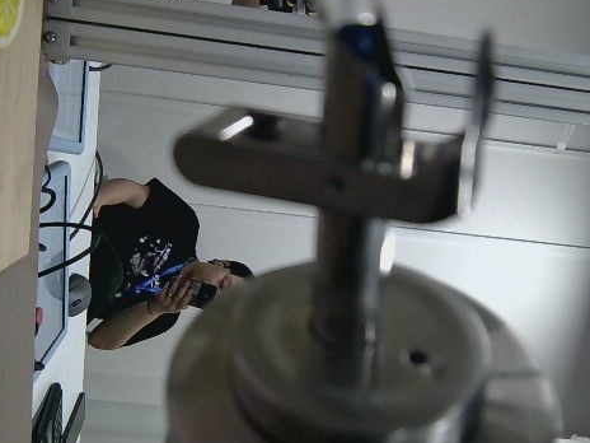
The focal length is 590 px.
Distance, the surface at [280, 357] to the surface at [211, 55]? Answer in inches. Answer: My estimate is 16.4 inches.
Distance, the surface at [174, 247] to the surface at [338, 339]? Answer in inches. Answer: My estimate is 71.2 inches.
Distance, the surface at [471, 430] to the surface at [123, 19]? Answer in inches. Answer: My estimate is 18.2 inches.
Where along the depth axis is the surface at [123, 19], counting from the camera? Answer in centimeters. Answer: I'd say 49.7 centimeters.
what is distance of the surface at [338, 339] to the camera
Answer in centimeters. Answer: I'd say 14.4 centimeters.
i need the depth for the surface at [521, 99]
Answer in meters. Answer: Around 0.554 meters.
